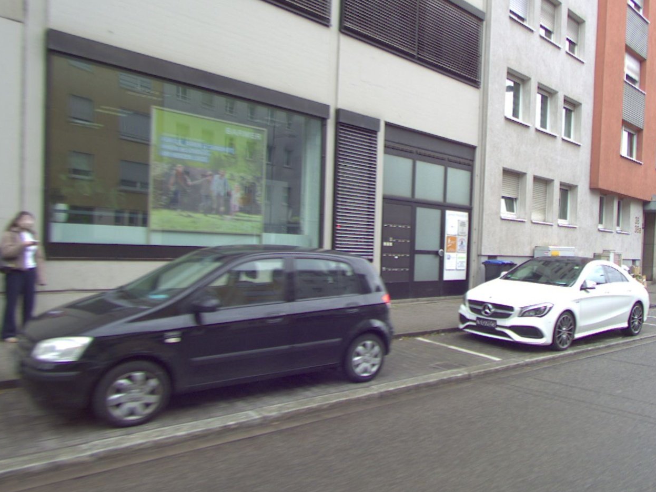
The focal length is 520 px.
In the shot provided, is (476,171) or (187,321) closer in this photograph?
(187,321)

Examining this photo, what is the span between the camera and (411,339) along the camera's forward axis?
824 centimetres

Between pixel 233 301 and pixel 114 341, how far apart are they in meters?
1.08

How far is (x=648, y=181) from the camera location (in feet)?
66.6

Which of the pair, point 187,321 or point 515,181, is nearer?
point 187,321

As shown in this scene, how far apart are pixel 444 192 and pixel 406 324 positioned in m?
5.13

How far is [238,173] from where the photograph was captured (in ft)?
31.9

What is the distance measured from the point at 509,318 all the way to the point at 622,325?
287 centimetres

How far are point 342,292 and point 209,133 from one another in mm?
4828

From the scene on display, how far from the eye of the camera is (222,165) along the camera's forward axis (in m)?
9.53

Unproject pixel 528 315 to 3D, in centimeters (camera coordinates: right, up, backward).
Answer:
(304, -102, -762)

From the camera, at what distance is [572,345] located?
318 inches

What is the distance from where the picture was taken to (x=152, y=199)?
884 cm

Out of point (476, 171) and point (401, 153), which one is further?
point (476, 171)

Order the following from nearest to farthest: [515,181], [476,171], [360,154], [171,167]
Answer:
[171,167] < [360,154] < [476,171] < [515,181]

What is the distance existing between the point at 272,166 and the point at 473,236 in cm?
584

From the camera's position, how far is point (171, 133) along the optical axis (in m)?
8.97

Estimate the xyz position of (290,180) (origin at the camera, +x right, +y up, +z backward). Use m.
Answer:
(-0.94, 1.65, -13.93)

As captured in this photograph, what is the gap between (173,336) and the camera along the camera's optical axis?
456 cm

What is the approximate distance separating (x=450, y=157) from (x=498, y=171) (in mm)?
1842

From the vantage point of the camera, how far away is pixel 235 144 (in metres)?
9.68

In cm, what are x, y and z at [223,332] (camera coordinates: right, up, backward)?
(-95, -77, -490)

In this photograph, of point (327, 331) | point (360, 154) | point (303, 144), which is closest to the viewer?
point (327, 331)
